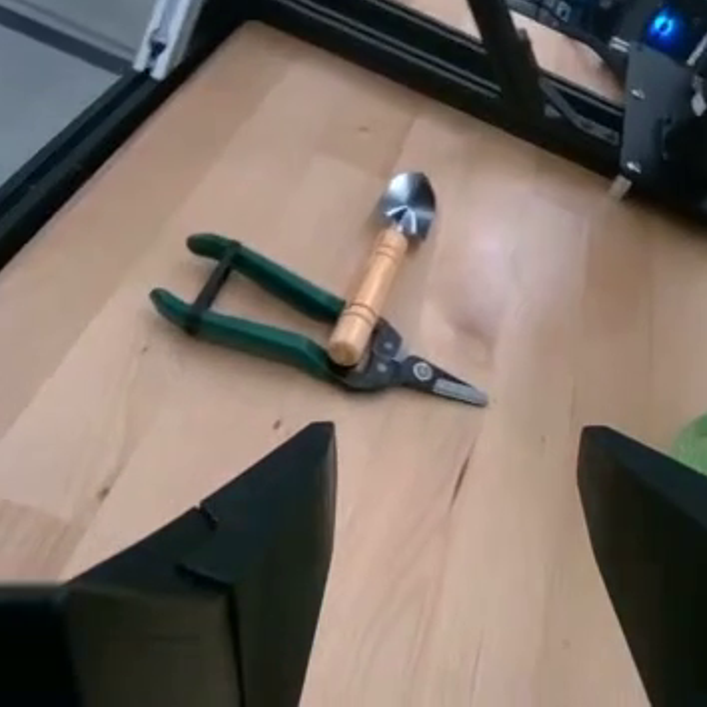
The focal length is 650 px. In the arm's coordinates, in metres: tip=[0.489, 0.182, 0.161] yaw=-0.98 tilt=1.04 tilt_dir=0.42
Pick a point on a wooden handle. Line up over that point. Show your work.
Wooden handle: at (348, 344)
Going straight down, the gripper lands at: (305, 669)
Gap right in the picture ~ 0.003 m
Gap up in the picture ~ 0.130 m
Picture right, in the arm's axes = (cos(yaw), sin(yaw)) = (cos(-0.98), sin(-0.98)) = (0.557, -0.830)
Picture up, in the arm's axes = (-sin(yaw), cos(yaw)) = (0.830, 0.557)
Move = gap right * picture right + gap up * picture up = 0.003 * (0.557, -0.830) + 0.130 * (0.830, 0.557) = (0.110, 0.070) m
Target = tip + move = (0.489, 0.182) + (0.110, 0.070) = (0.599, 0.252) m
Distance to move = sqrt(0.110**2 + 0.070**2) = 0.130 m
Lined up before moving (within 0.02 m)? 0.130 >= 0.02, so no
